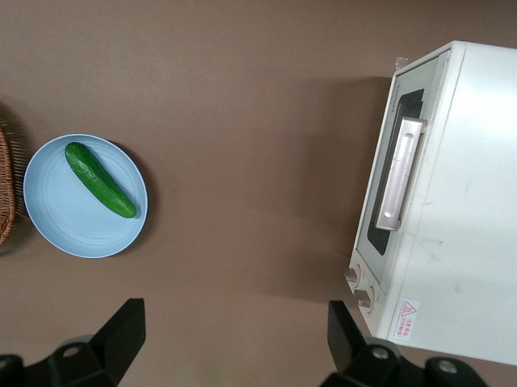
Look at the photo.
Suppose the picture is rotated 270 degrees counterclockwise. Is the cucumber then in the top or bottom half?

top

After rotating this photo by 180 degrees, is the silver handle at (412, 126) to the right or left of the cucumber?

left

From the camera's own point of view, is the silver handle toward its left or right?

right

